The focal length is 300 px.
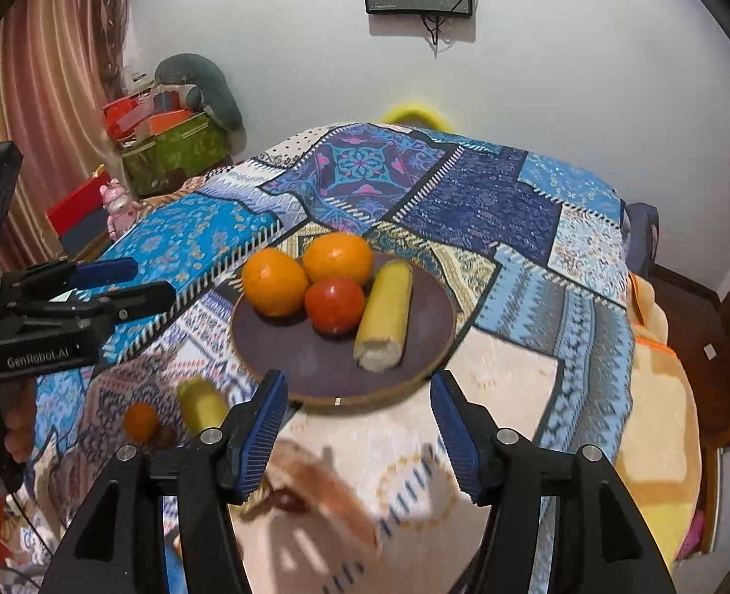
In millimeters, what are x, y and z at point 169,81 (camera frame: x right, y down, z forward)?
(-982, -1109, 1015)

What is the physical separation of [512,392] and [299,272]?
20.1 cm

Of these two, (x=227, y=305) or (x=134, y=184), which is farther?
(x=134, y=184)

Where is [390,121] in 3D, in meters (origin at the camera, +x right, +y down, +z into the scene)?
(0.109, -0.739, 1.127)

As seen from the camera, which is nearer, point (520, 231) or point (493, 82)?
point (520, 231)

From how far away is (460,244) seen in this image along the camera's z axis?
353 mm

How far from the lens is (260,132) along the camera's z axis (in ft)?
4.408

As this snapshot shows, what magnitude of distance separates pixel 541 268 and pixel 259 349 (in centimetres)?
32.3

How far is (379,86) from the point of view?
41.18 inches

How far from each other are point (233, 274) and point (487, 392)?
28.0cm

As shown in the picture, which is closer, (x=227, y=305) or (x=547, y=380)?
(x=547, y=380)

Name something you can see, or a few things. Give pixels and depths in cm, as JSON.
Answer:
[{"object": "yellow banana", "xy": [384, 317], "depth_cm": 22.2}, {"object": "dark round plate", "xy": [317, 366], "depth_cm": 22.8}, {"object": "red tomato", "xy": [335, 305], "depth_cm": 23.1}]

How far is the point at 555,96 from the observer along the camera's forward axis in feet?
2.669

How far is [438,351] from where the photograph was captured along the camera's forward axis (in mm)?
220

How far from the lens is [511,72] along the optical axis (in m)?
0.824

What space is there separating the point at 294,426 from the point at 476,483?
0.166m

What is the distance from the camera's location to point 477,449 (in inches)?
2.74

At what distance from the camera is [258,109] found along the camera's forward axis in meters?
1.241
